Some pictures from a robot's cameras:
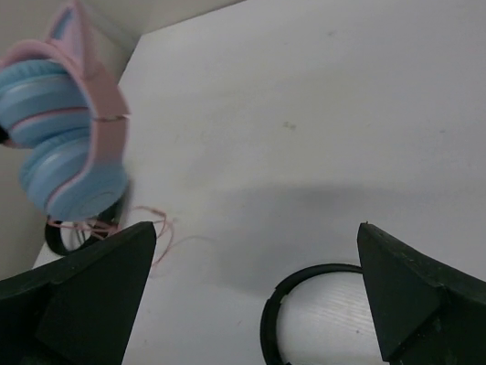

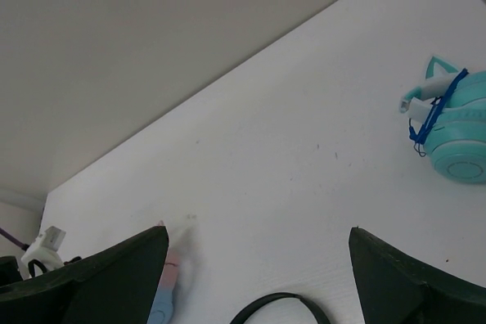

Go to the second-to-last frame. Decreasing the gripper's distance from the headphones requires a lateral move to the left.
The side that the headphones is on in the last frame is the right.
